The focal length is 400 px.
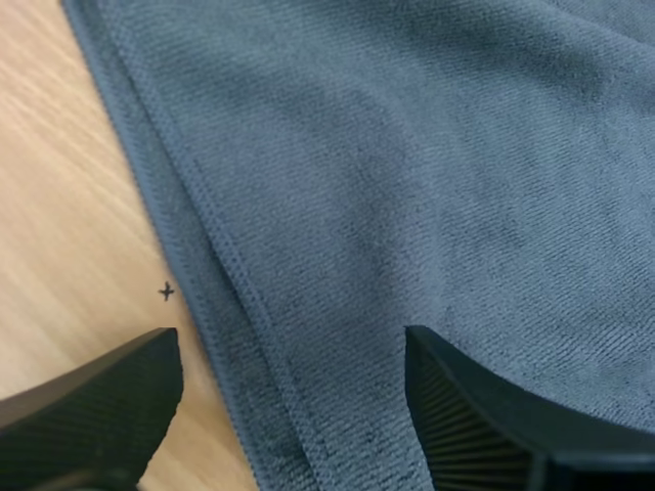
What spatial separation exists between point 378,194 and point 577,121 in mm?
124

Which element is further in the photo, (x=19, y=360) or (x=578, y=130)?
(x=578, y=130)

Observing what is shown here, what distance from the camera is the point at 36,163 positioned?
114 millimetres

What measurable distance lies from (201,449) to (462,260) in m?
0.114

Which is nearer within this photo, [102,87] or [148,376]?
[148,376]

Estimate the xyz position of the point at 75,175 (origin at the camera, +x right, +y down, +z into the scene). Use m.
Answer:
(-0.076, -0.019, 0.117)

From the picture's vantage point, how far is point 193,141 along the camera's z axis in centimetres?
13.0

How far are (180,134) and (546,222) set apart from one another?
15.6 cm

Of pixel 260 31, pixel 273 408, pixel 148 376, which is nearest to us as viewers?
pixel 148 376

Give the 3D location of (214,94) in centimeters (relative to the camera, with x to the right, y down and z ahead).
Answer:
(-4.0, -4.9, 13.5)

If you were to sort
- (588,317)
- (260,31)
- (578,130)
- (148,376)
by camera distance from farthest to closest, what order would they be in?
(578,130), (588,317), (260,31), (148,376)

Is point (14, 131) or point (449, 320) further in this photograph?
point (449, 320)

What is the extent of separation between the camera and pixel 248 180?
0.133 metres

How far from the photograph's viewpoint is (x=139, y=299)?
11.7cm

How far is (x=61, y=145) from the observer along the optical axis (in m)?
0.118

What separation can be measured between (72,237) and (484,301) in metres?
0.145

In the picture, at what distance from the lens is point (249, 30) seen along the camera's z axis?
0.141 m

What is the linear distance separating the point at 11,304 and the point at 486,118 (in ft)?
0.603

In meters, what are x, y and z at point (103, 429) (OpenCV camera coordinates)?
(-0.045, 0.038, 0.078)

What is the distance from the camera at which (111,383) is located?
0.263ft

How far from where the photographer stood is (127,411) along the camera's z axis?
0.283 feet

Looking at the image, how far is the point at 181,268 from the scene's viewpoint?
121 mm

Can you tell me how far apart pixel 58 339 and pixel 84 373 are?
0.037 m
